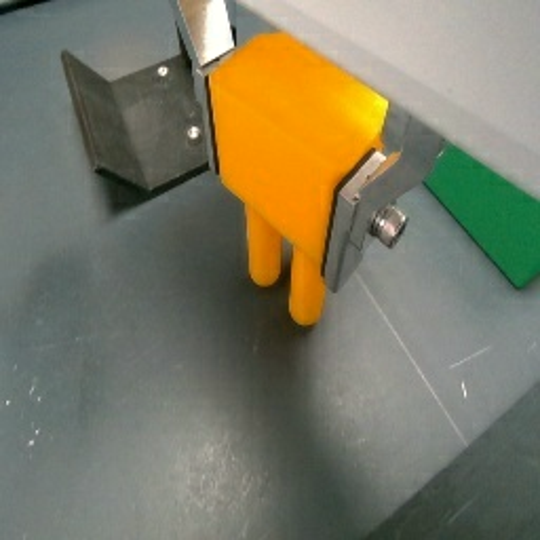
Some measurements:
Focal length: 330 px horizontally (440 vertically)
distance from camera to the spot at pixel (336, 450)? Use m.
Around 0.168 m

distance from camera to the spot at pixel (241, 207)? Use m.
Around 0.239 m

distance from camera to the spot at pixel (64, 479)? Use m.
Around 0.164 m

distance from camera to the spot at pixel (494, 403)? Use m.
Around 0.177 m

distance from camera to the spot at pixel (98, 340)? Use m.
Around 0.196 m

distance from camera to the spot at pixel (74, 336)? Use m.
Around 0.197 m

